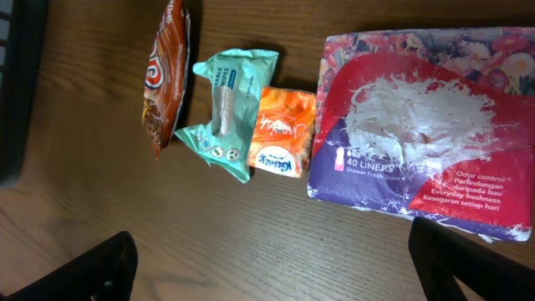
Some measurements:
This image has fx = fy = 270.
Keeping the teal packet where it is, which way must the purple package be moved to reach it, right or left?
Left.
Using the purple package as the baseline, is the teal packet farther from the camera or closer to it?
Farther.
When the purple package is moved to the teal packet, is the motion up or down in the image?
Up.
